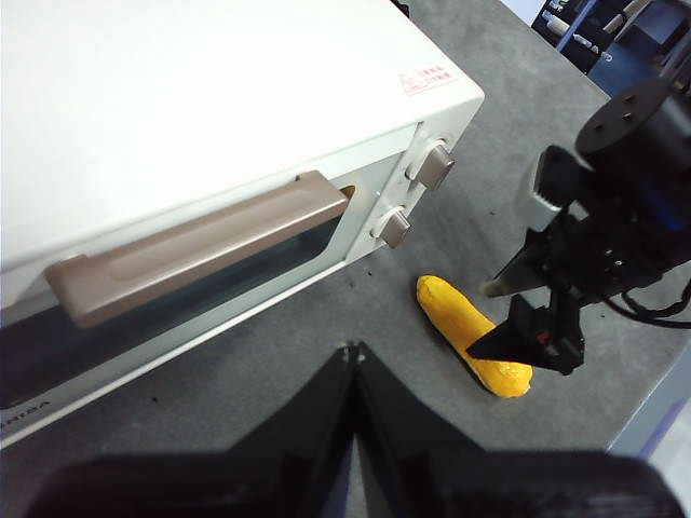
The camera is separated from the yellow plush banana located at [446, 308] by 44.7 centimeters.
